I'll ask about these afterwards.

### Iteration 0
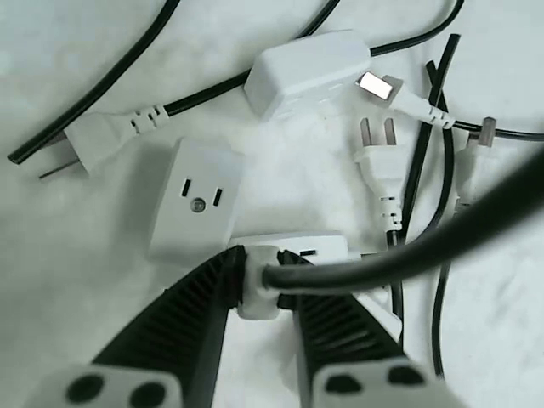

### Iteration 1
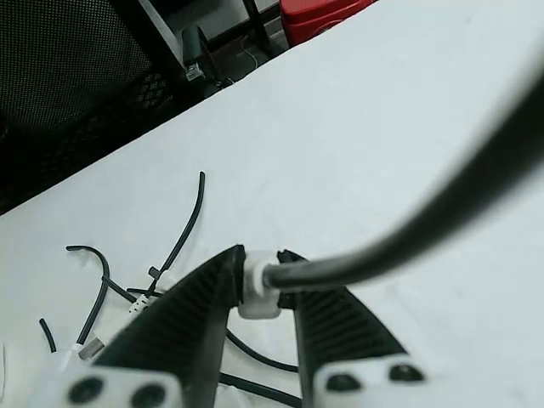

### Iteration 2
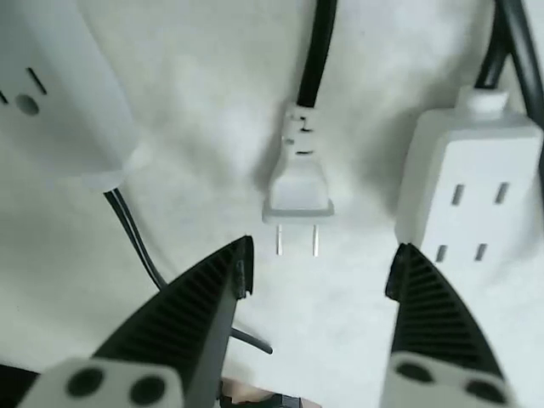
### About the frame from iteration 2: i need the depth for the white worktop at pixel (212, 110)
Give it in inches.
4.7

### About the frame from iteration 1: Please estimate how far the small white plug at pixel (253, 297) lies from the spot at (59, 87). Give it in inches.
24.7

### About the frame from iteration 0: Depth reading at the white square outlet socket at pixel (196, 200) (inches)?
5.7

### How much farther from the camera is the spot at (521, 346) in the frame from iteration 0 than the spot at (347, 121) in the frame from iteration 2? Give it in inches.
2.9

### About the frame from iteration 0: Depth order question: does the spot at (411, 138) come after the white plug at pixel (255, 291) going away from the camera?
yes

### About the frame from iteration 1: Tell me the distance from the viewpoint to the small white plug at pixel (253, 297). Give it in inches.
4.7

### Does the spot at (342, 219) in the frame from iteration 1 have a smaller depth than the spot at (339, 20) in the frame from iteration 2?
no

